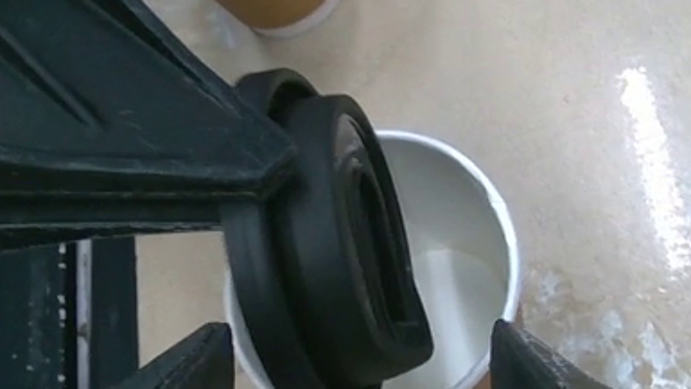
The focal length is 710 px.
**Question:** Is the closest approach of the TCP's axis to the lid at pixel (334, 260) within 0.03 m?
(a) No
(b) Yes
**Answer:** (b) Yes

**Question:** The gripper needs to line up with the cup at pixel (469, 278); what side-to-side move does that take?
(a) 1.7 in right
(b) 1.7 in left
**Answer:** (a) 1.7 in right

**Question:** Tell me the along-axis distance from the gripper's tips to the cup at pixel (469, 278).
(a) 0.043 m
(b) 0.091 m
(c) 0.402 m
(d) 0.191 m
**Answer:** (b) 0.091 m

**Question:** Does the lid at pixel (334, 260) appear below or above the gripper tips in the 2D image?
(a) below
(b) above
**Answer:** (b) above

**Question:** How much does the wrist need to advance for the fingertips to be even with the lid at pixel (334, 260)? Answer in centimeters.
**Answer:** 0.7 cm

